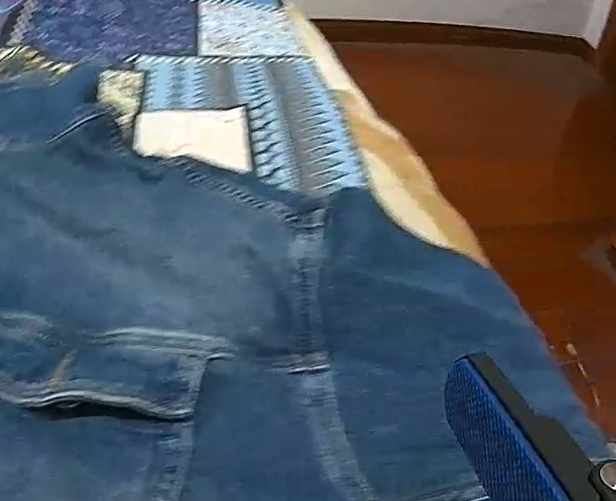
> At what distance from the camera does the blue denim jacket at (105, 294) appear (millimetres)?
300
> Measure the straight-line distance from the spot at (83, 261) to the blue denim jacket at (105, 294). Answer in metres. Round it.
0.03
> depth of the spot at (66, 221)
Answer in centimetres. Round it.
34
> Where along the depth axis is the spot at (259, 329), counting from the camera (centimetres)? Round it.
30
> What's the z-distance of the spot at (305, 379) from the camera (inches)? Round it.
11
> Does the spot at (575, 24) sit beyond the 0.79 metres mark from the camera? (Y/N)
Y
